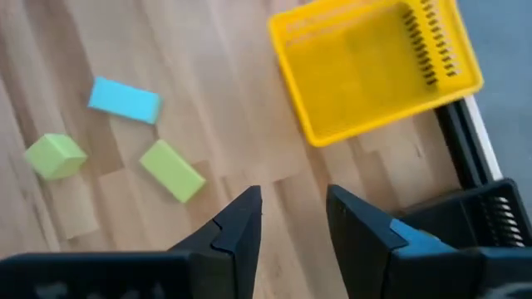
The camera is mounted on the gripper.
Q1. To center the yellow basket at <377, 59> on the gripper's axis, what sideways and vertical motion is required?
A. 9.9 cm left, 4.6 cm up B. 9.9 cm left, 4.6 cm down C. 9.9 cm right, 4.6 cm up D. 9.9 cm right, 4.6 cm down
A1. C

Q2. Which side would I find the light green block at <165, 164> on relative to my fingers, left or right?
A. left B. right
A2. A

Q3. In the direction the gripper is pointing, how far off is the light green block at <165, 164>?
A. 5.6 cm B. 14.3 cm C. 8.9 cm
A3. B

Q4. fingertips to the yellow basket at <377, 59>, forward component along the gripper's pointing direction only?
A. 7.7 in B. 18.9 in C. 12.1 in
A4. A

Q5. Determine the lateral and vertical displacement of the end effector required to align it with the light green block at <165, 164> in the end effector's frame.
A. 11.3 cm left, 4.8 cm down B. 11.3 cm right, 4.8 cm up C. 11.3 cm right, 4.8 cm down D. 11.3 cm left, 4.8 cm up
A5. A

